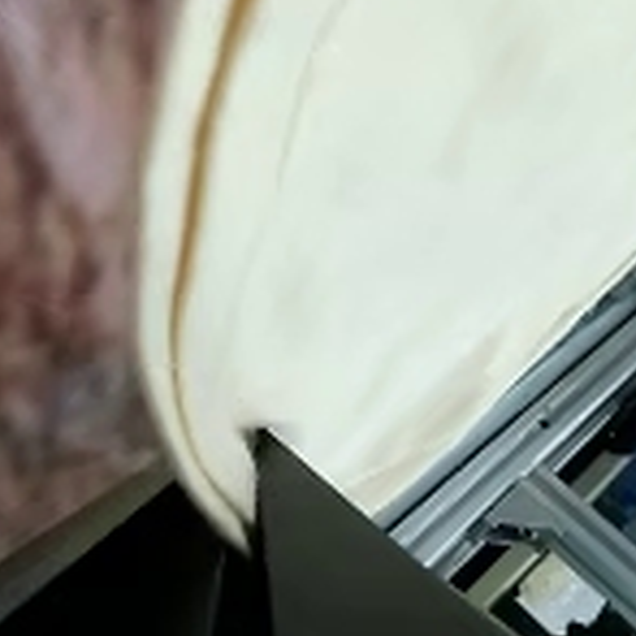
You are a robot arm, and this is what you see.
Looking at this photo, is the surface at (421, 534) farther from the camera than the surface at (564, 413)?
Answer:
no
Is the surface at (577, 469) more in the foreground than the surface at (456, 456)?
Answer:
no
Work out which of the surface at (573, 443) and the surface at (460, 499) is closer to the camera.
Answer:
From the camera's viewpoint, the closer of the surface at (573, 443) and the surface at (460, 499) is the surface at (460, 499).
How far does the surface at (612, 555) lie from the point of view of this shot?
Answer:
The surface at (612, 555) is at a depth of 47.0 cm.
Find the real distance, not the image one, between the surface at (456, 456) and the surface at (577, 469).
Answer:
The estimated distance from the surface at (577, 469) to the surface at (456, 456) is 34.5 cm.
